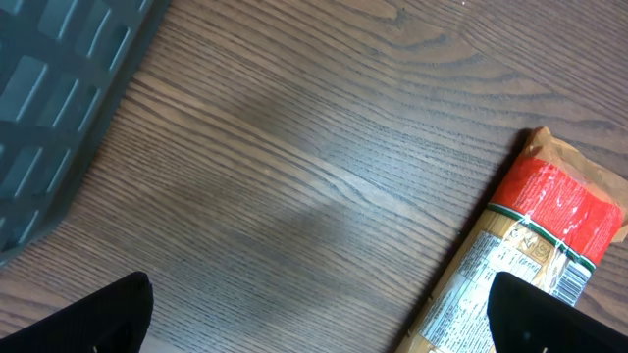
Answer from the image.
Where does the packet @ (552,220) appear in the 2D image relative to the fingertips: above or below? Above.
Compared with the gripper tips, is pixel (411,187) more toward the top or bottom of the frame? Top.
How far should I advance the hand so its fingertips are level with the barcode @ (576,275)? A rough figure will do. 0.09 metres.
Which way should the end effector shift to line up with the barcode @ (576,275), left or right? Right.
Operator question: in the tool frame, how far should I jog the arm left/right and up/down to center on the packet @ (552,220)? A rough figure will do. Right by 0.15 metres / down by 0.04 metres.
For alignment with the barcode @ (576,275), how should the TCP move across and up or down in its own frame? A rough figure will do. Right by 0.17 metres / down by 0.08 metres.
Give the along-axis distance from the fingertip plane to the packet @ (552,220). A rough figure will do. 0.10 metres.
